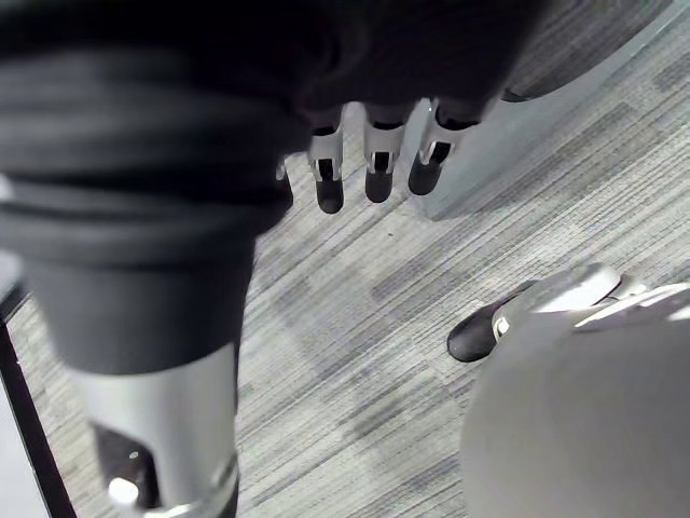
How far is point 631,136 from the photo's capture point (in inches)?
19.94

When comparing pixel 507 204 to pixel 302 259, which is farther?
pixel 302 259

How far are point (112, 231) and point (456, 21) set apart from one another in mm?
73

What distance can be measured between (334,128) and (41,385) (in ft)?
3.596

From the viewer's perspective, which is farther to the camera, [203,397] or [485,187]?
[485,187]

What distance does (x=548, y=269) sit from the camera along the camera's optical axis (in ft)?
1.713

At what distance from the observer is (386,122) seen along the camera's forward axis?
125mm

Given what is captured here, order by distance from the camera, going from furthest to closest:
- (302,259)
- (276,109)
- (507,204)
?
(302,259) > (507,204) > (276,109)

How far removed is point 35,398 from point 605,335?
3.876 feet

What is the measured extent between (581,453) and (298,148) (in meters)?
0.140

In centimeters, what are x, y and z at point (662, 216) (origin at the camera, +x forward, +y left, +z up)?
(47.6, -48.3, 8.3)

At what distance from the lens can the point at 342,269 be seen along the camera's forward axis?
0.647 metres

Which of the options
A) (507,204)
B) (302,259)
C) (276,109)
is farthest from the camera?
(302,259)

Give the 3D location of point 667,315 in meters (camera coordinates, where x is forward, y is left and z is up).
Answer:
(0.120, -0.124, -0.016)

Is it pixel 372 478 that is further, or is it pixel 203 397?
pixel 372 478

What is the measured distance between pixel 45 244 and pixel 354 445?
64.5 centimetres

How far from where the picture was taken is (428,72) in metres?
0.070

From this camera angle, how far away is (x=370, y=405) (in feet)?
1.985

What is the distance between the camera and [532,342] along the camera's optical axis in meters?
0.178

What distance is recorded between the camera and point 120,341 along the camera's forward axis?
6.3 cm

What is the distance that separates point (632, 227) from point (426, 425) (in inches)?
17.66

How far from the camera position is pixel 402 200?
0.617 m

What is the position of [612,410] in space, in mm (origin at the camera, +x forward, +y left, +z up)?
(115, -99, -49)
